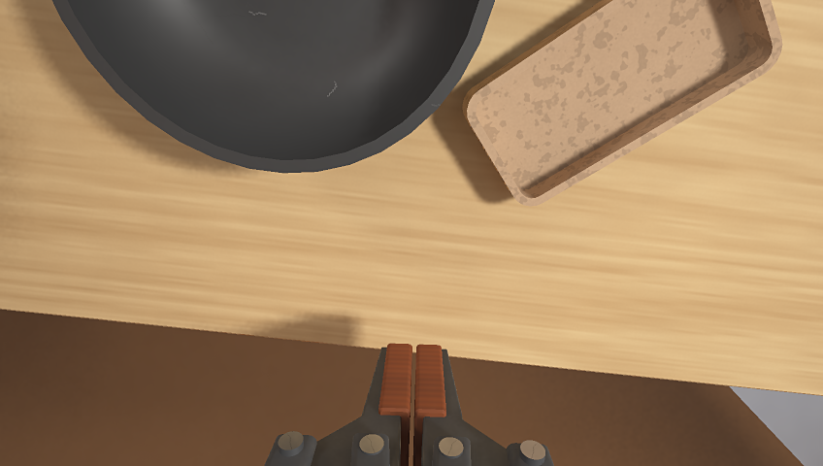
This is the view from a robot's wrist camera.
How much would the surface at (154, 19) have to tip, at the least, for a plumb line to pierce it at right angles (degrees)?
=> 51
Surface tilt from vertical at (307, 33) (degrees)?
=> 90
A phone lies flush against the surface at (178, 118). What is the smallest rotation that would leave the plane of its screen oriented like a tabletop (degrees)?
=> 78
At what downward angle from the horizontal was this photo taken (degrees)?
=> 67
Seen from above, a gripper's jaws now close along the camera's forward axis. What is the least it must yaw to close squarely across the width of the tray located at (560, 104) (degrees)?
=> 34
